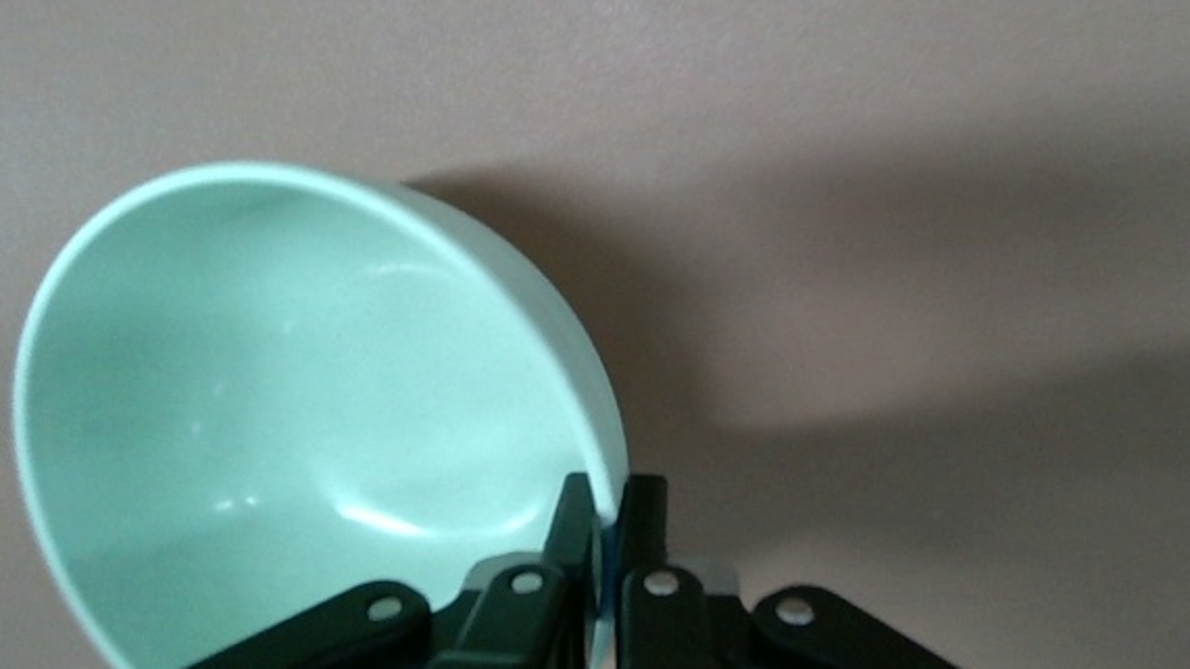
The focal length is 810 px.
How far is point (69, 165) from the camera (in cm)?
22.3
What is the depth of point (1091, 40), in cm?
16.9
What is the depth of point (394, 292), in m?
0.195
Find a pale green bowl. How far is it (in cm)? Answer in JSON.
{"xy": [299, 388], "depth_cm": 20.0}
